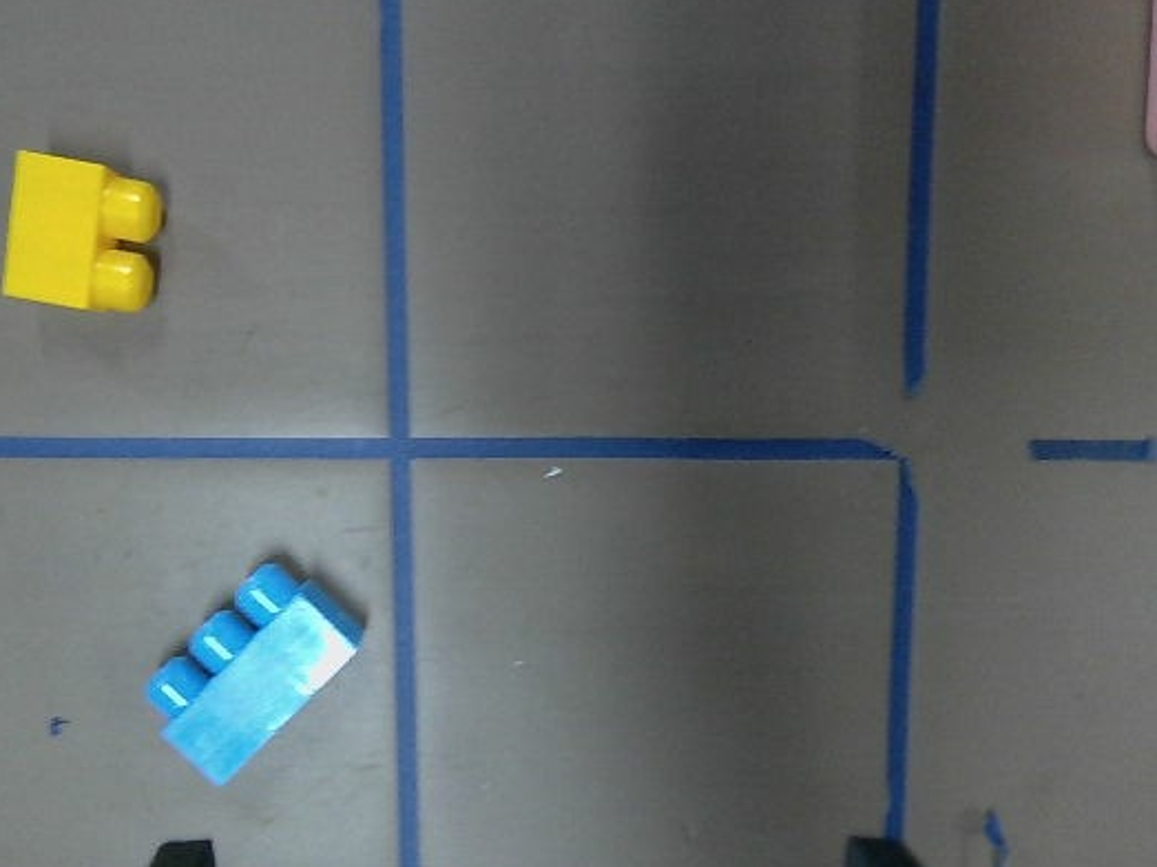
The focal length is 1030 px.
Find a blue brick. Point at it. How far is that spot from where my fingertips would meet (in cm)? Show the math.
Where the fingertips would meet: at (536, 856), depth ≈ 16.0 cm
Blue brick: at (306, 640), depth ≈ 46.8 cm
Forward = object depth - fingertip depth = 46.8 - 16.0 = 30.8 cm
Right of the fingertips ≈ -8.1 cm
Down from the fingertips ≈ 1.2 cm
Total distance = sqrt(forward^2 + right^2 + down^2) = sqrt(30.8^2 + (-8.1)^2 + 1.2^2) = 31.9 cm
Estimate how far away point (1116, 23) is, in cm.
45.8
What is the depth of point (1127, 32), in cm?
45.8
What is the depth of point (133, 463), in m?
0.490
